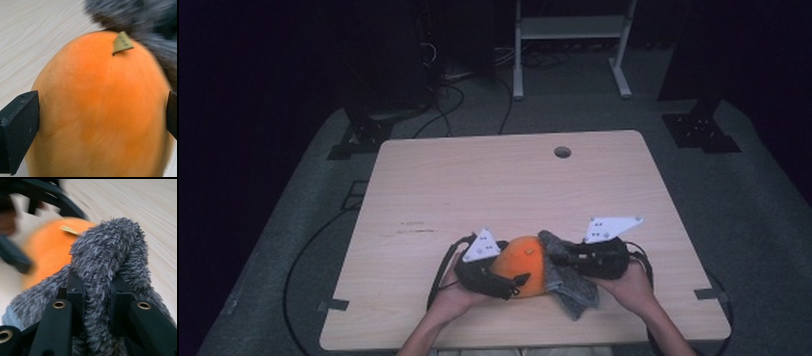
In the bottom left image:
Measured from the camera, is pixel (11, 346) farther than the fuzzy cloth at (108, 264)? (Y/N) N
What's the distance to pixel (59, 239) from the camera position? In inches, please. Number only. 5.0
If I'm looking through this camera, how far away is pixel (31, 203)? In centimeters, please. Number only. 17.9
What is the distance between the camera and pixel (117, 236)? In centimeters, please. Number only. 8.5
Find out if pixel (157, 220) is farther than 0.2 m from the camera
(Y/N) Y
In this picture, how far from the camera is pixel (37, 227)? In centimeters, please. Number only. 33.3
